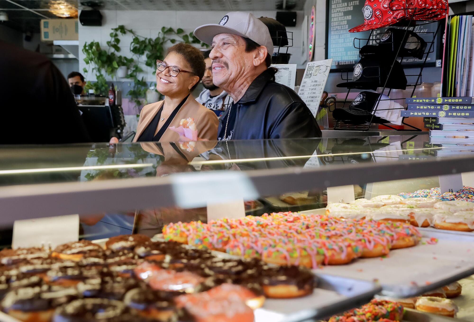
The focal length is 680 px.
[request] Could you tell me whether the black baseball cap @ <376, 74> would fit into a gap 0.08 metres wide? Answer yes or no.
[reply] no
[request] Is the price label card @ <45, 231> or is the black baseball cap @ <376, 74> the farther one from the camera? Answer in a sentence.
[reply] My answer is the black baseball cap.
[request] Can u tell how long the chocolate frosted donut @ <107, 286> is
Answer in a sentence.
[reply] I make the chocolate frosted donut @ <107, 286> about 0.10 metres.
[request] From end to end, how long is the price label card @ <45, 231>? Tell me briefly.
[reply] Looks like 0.12 metres.
